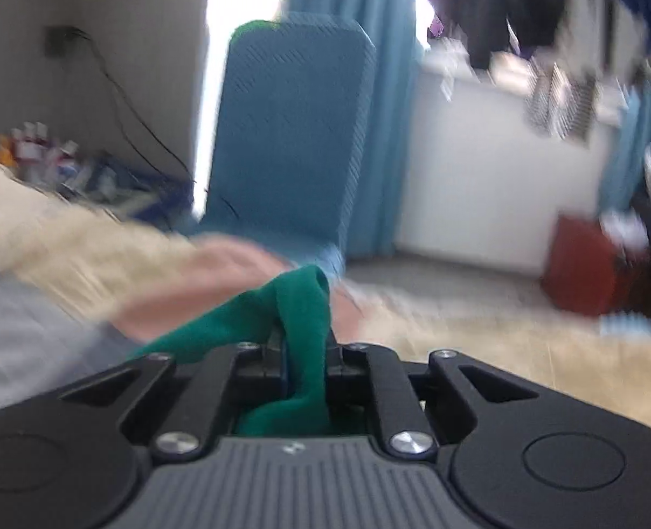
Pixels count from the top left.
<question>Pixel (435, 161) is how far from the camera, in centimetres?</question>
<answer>Approximately 195.8 centimetres</answer>
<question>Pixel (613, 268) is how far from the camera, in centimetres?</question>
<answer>Approximately 144.1 centimetres</answer>
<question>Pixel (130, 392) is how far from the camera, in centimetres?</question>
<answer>Approximately 6.9 centimetres</answer>
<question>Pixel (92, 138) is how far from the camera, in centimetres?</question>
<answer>Approximately 100.4 centimetres</answer>
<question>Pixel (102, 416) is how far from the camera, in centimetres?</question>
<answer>Approximately 6.0 centimetres</answer>
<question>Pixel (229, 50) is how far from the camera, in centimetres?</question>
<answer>Approximately 92.1 centimetres</answer>
